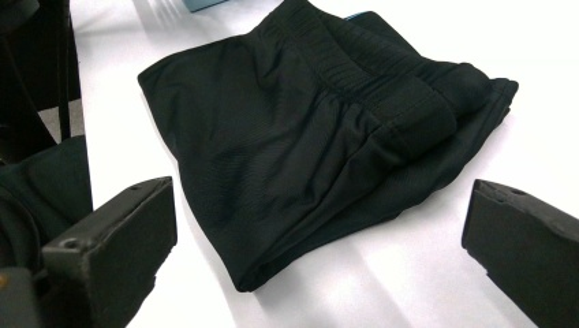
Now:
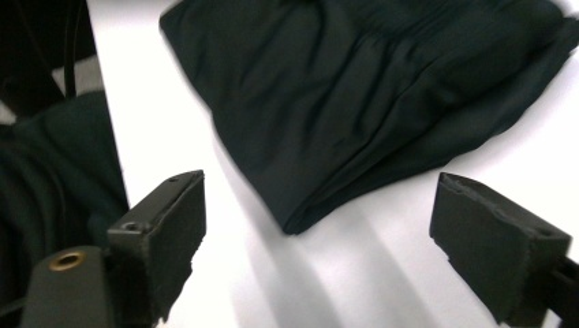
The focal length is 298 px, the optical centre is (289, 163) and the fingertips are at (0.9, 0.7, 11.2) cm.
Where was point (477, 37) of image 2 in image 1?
[414, 106]
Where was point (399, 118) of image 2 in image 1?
[348, 179]
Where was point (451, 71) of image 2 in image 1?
[394, 136]
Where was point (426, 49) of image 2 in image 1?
[372, 116]
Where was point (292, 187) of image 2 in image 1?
[246, 246]
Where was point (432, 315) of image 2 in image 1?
out of view
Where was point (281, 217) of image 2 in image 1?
[236, 276]
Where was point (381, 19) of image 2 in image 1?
[335, 79]
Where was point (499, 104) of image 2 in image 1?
[438, 162]
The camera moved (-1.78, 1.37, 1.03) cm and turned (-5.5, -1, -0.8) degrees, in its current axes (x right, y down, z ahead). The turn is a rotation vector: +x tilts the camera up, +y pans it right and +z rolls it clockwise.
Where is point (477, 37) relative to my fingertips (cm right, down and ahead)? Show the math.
In image 1: (414, 106)
Lens distortion: small
Corrected for the turn = (414, 106) rotated by (5.5, 1, 0.8) degrees = (424, 77)
Disparity in x = 424 − 477 = -53 px
Pixels from centre = 424 − 289 = 135 px
Depth = (focal length × move right − pixels from centre × move ahead) ÷ disparity = (298 × (-1.78) − 135 × 1.03) ÷ (-53) = (-530.44 − 139.05) ÷ (-53) = -669.49 ÷ (-53) = 12.6 cm
Right of the camera ≈ 8.1 cm
Down from the camera ≈ -5.4 cm
Offset = (right, down, depth) − fingertips = (8.1, -5.4, 12.6) − (0.9, 0.7, 11.2) = (7.2, -6.1, 1.4) cm
Between the fingers? no
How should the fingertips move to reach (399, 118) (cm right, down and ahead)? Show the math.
In image 1: (348, 179)
Lens distortion: small
Corrected for the turn = (348, 179) rotated by (5.5, 1, 0.8) degrees = (353, 151)
Disparity in x = 353 − 399 = -46 px
Pixels from centre = 353 − 289 = 64 px
Depth = (focal length × move right − pixels from centre × move ahead) ÷ disparity = (298 × (-1.78) − 64 × 1.03) ÷ (-46) = (-530.44 − 65.92) ÷ (-46) = -596.36 ÷ (-46) = 13.0 cm
Right of the camera = (x − centre x) × depth ÷ focal length = (399 − 289) × 13.0 ÷ 298 = 4.8 cm
Down from the camera = (y − centre y) × depth ÷ focal length = (118 − 163) × 13.0 ÷ 298 = -2.0 cm
Offset = (right, down, depth) − fingertips = (4.8, -2.0, 13.0) − (0.9, 0.7, 11.2) = (3.9, -2.7, 1.8) cm
Between the fingers? no
